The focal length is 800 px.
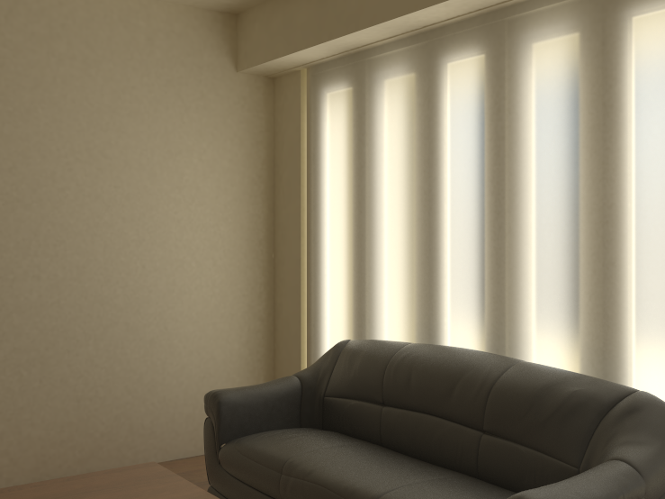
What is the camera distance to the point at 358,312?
4.87 meters

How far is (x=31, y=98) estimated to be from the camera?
4.68 m

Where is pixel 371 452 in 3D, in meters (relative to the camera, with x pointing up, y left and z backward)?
(-0.94, -0.18, -3.73)

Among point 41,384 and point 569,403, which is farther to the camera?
point 41,384

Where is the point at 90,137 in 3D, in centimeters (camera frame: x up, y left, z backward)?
(69, 150, -490)

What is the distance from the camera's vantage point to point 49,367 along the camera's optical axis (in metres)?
4.78

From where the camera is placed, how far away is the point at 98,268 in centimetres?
494

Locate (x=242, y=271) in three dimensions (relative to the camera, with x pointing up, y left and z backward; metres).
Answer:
(-0.15, 0.63, -5.54)

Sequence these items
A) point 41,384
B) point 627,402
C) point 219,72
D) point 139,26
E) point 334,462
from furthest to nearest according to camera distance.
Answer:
1. point 219,72
2. point 139,26
3. point 41,384
4. point 334,462
5. point 627,402

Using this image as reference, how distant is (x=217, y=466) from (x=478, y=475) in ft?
4.70

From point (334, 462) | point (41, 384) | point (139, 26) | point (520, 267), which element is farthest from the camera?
point (139, 26)

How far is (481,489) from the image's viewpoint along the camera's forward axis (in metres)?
3.21

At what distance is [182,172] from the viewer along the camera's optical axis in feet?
17.3

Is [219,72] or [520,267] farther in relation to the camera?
[219,72]

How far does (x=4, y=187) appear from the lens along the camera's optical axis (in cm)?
461

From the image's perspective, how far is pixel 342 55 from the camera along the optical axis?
4.95 m

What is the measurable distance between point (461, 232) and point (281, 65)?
188cm

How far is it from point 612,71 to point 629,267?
838 mm

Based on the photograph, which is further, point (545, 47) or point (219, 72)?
point (219, 72)

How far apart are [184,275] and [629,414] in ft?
10.2

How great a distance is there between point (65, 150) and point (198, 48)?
3.81ft

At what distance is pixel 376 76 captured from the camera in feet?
15.4

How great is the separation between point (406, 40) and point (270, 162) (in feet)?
5.11
